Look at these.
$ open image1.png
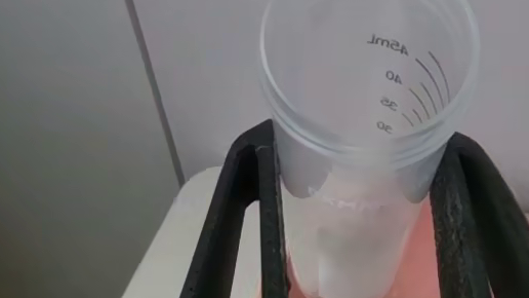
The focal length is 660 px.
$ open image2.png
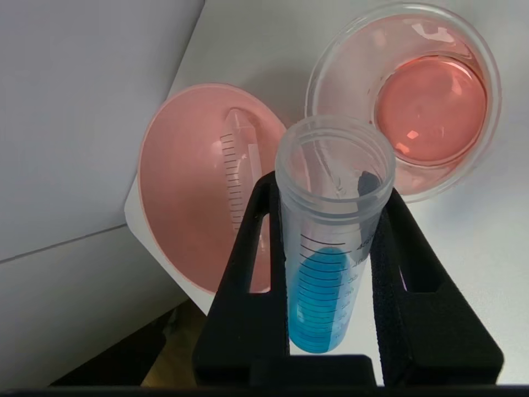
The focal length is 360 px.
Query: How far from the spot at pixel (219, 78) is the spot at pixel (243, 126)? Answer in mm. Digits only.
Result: 77
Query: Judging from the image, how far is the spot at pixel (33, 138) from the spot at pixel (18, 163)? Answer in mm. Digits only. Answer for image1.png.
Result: 44
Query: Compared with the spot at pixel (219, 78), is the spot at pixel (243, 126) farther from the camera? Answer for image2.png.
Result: no
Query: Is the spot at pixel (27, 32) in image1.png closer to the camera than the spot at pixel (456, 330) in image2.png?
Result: no
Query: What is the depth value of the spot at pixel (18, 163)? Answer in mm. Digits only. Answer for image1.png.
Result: 513
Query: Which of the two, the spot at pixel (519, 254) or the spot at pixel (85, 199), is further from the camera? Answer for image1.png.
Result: spot at pixel (85, 199)
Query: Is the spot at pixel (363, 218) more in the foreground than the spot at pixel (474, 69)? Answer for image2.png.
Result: yes
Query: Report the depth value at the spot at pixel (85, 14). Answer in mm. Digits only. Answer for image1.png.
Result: 375
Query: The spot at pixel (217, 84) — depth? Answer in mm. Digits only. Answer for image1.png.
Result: 383
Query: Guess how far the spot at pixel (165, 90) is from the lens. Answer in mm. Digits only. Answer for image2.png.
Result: 348
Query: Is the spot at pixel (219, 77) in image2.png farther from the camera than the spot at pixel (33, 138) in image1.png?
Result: no
